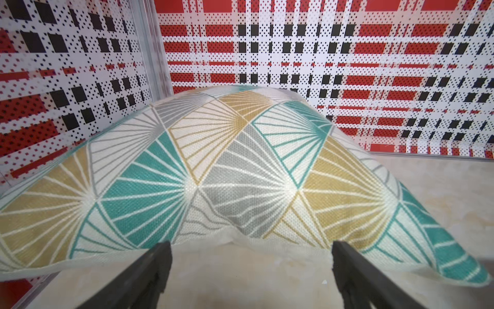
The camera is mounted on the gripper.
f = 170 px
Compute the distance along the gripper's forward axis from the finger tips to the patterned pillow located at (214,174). about 0.054 m
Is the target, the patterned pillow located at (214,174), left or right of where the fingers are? left
